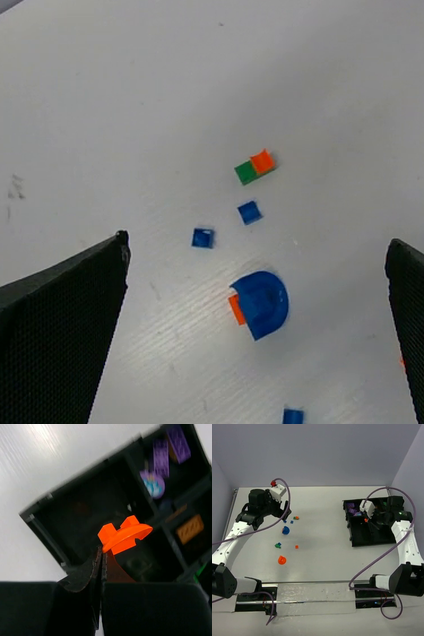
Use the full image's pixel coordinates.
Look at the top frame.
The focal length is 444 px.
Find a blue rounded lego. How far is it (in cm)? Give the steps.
Position in the image: (261, 303)
Endpoints: (251, 274), (277, 329)
Size in pixels = sqrt((277 - 251)**2 + (329 - 274)**2) = 61 px
Real size ~ 4.9 cm
Depth = focal length * real size / size in pixels = 444 * 4.9 / 61 = 35.7 cm
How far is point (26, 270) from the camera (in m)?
0.383
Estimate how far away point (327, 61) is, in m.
0.415
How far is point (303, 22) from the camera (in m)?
0.425
